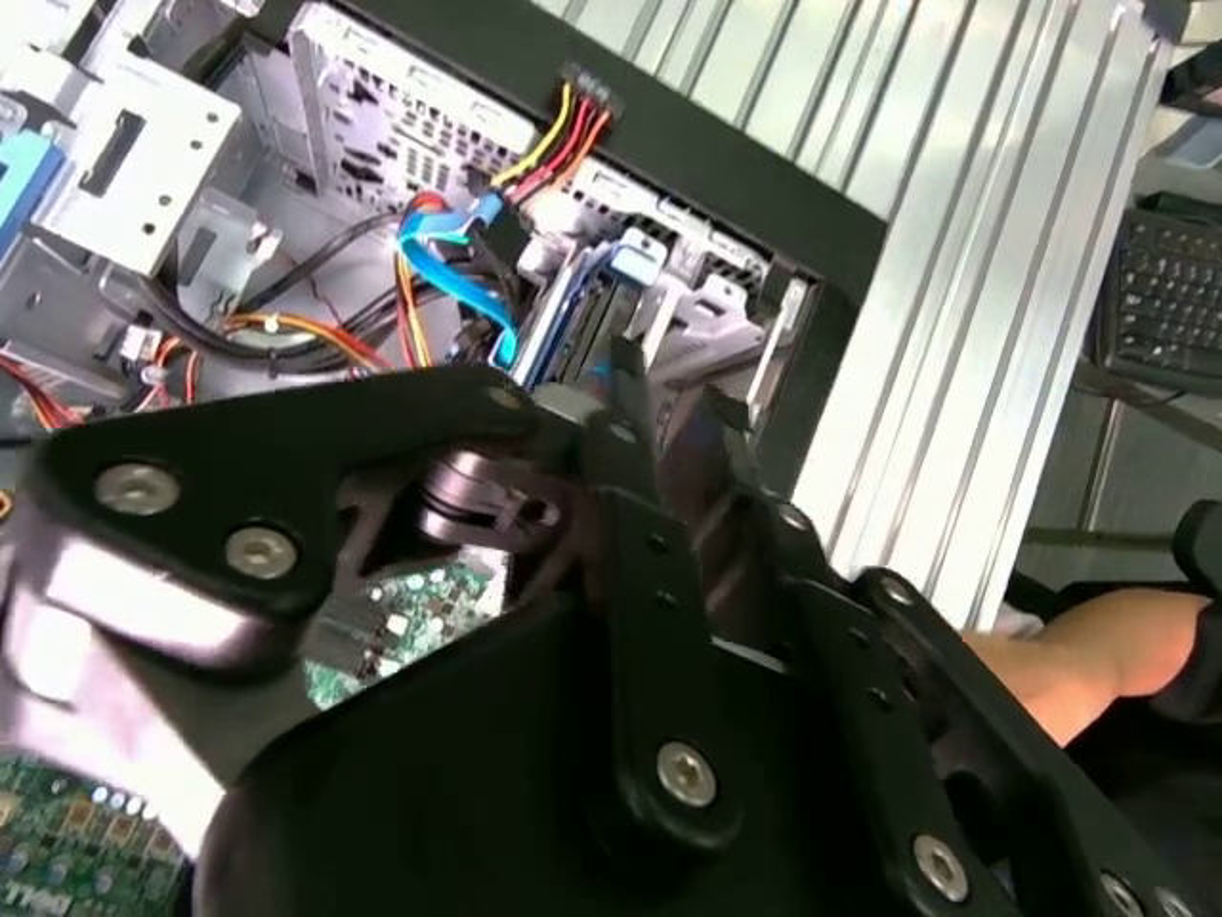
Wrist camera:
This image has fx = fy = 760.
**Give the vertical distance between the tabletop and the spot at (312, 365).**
0.052 m.

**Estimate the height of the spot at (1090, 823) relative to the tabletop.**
0.344 m.

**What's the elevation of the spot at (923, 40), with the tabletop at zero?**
0.000 m.

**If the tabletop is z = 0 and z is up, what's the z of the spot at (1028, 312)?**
0.000 m.

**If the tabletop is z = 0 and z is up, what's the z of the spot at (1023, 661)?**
0.041 m.

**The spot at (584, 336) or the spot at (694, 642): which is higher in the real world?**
The spot at (694, 642).

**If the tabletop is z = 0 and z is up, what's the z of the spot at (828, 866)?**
0.348 m.

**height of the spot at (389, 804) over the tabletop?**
0.349 m.

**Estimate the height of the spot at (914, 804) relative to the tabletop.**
0.349 m.

